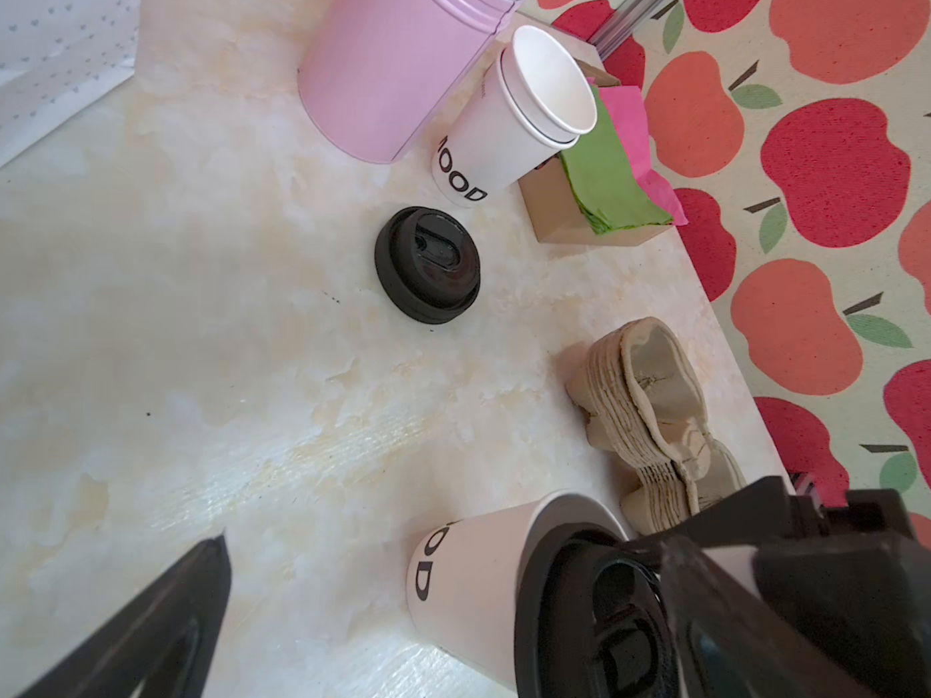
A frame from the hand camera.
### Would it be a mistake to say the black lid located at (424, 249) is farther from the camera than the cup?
no

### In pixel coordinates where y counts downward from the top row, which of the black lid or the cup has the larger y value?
the cup

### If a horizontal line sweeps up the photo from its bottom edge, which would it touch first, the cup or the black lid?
the cup

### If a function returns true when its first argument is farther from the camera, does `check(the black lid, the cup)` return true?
yes

